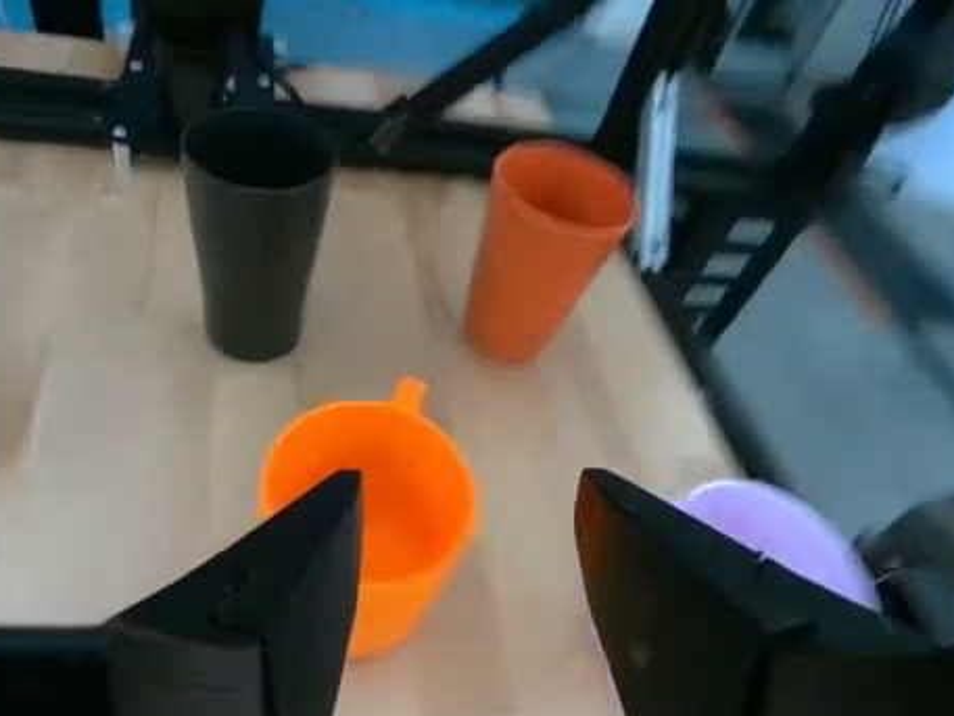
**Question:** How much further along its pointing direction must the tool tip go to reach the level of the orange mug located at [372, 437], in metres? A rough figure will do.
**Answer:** 0.19m.

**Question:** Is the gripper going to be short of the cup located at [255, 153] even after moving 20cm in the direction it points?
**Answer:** Yes.

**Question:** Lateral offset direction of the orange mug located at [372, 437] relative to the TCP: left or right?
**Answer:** Left.

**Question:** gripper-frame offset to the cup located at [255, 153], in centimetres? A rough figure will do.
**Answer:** Left: 10cm, up: 5cm and forward: 30cm.

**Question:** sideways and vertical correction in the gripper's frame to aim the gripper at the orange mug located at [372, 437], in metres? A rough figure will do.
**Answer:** Left: 0.03m and down: 0.08m.

